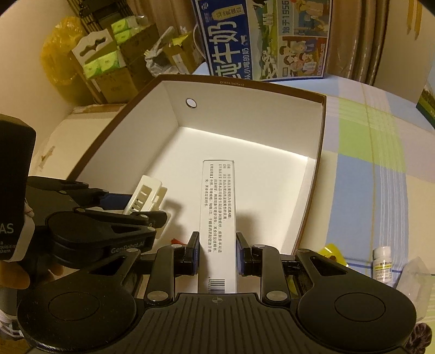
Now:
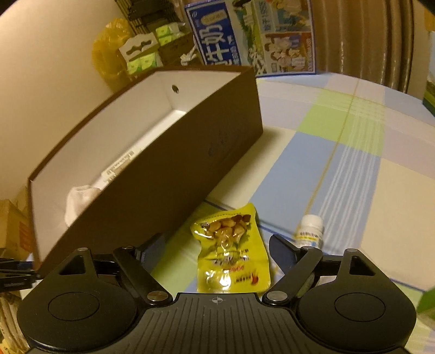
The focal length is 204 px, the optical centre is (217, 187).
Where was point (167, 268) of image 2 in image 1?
hidden
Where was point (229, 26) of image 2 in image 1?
[245, 24]
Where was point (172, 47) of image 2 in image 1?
[134, 43]
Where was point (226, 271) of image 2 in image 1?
hidden
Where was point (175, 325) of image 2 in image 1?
on the gripper
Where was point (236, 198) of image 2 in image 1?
[314, 240]
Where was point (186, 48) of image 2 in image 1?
[149, 43]
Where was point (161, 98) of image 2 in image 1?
[168, 114]
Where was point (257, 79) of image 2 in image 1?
hidden
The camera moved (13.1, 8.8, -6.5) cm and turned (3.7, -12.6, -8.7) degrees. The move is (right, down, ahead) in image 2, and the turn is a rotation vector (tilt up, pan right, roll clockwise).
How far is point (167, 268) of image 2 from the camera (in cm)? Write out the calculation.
Same point in image 1: hidden, so can't triangulate
Depth ≈ 21.9 cm
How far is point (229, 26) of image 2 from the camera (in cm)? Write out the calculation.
Same point in image 1: (245, 24)
Lens distortion: too large to triangulate
Depth ≈ 34.5 cm
